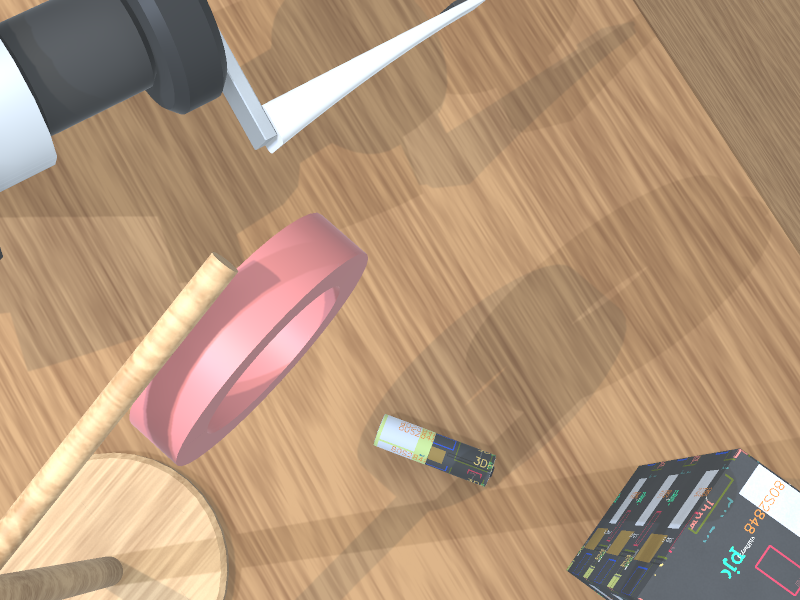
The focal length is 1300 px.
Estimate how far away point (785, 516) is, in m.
0.497
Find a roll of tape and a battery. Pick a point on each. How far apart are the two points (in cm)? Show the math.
Roll of tape: at (245, 333), depth ≈ 45.3 cm
Battery: at (435, 450), depth ≈ 70.2 cm
Gap in the image plane ≈ 10.1 cm
Depth gap = 70.2 − 45.3 = 24.9 cm
Distance = √(gap in the image plane² + depth gap²) = √(10.1² + 24.9²) = 26.9 cm
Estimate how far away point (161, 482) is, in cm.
70.4
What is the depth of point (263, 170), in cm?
74.6
